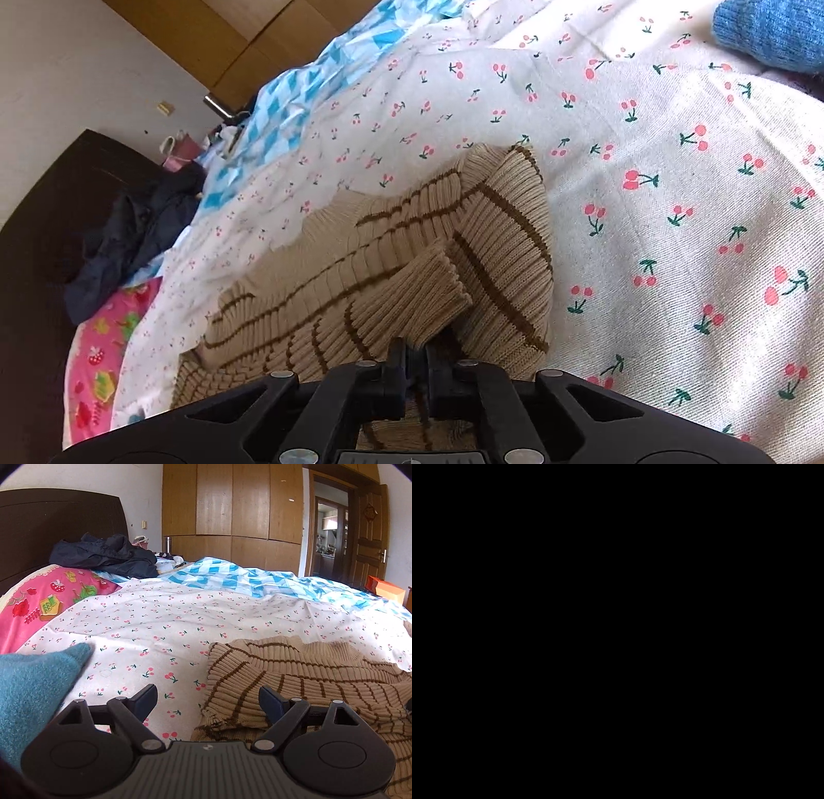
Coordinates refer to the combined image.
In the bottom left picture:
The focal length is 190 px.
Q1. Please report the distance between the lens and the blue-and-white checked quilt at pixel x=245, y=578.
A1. 80.0 cm

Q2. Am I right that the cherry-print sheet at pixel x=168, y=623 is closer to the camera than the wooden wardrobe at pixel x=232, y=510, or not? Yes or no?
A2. Yes

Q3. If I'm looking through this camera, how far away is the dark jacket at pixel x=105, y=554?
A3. 57.2 cm

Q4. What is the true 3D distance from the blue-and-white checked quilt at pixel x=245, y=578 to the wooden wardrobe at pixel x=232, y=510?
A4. 156.8 cm

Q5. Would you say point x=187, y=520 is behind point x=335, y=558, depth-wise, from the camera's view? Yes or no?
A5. No

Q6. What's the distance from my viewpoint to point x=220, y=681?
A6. 19.9 cm

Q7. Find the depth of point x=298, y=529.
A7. 176.5 cm

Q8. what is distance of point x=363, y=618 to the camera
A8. 46.8 cm

